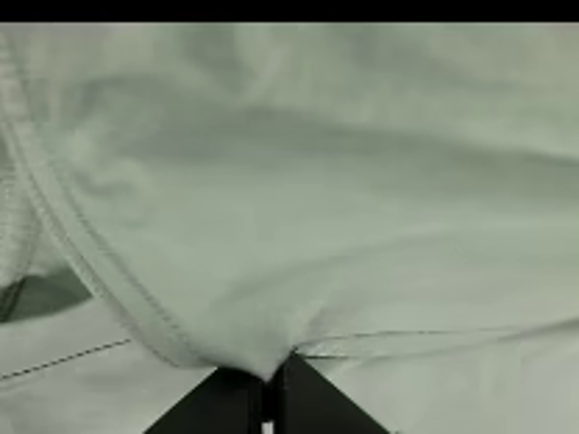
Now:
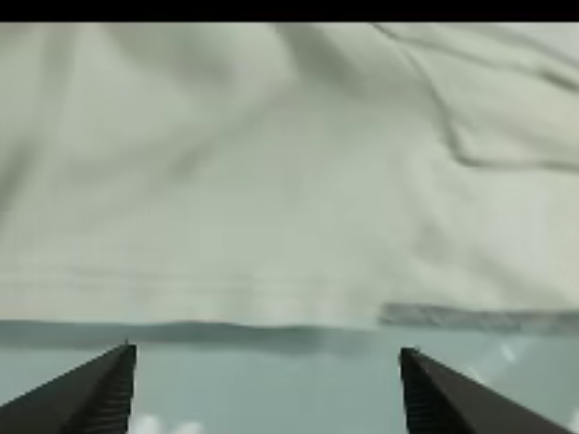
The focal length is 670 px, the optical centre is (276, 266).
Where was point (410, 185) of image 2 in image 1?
out of view
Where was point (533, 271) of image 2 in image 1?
out of view
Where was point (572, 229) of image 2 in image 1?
out of view
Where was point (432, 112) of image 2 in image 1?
out of view
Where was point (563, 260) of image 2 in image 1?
out of view
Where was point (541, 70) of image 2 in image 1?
out of view
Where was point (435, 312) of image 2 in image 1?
out of view
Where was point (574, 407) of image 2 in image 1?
out of view
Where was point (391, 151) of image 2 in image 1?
out of view
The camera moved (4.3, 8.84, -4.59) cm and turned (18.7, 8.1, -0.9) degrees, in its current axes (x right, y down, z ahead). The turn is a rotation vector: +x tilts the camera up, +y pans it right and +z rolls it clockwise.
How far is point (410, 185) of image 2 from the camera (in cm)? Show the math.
Same point in image 1: out of view, so can't triangulate
Depth by eye ≈ 33.8 cm
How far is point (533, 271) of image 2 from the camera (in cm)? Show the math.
Same point in image 1: out of view, so can't triangulate
Depth by eye ≈ 39.2 cm
